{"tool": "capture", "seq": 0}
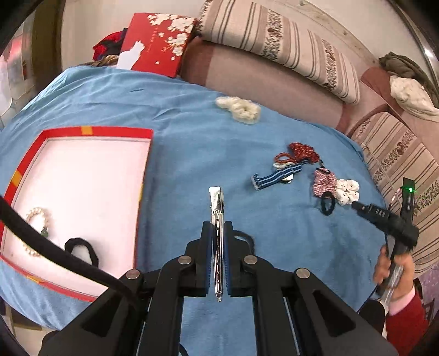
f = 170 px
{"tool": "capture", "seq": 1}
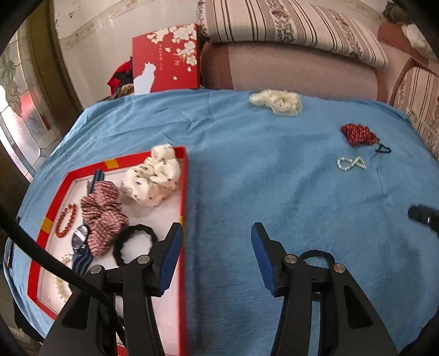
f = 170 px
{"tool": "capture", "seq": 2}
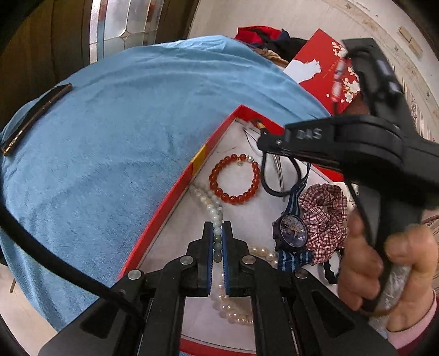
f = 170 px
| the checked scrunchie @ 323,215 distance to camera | 144 mm |
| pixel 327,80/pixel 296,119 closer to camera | pixel 296,119 |
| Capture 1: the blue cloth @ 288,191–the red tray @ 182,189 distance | 132 mm |
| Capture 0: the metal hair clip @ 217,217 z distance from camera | 122 mm |
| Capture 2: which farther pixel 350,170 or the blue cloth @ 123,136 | the blue cloth @ 123,136 |
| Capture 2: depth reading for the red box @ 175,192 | 122 mm |
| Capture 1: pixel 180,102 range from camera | 429 mm |
